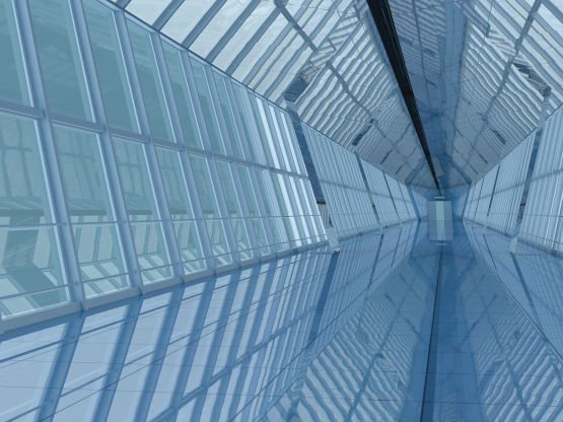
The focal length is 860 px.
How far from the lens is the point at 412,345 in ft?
26.0

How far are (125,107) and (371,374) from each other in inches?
1065

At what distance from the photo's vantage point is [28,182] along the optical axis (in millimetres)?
33635

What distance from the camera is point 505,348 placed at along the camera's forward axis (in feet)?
25.5

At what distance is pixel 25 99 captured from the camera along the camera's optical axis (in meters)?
34.9

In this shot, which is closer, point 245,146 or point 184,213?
point 245,146

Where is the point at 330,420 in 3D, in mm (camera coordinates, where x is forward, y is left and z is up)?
(5217, -264, -1067)

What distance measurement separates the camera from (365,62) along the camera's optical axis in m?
15.6

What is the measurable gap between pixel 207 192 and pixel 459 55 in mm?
17786

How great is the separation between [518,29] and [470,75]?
4.16 meters

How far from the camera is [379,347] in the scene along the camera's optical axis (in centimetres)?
782

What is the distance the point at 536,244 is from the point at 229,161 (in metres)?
8.67

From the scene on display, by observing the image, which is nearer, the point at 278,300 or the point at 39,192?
the point at 278,300

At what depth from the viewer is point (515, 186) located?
42727 millimetres

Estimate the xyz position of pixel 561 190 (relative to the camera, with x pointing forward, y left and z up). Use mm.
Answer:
(23614, -7390, 564)

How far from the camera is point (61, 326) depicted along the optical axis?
9237 mm

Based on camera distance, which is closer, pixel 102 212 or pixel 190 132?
pixel 102 212

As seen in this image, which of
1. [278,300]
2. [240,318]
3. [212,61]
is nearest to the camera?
[240,318]

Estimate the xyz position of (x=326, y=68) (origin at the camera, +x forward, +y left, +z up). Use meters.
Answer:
(17.46, -0.91, 2.79)

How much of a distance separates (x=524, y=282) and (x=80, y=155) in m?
21.1

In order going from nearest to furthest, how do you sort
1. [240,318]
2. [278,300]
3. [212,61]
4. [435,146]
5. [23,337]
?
[23,337] → [240,318] → [278,300] → [212,61] → [435,146]

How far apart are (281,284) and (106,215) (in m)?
17.6

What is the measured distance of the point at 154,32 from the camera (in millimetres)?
16760
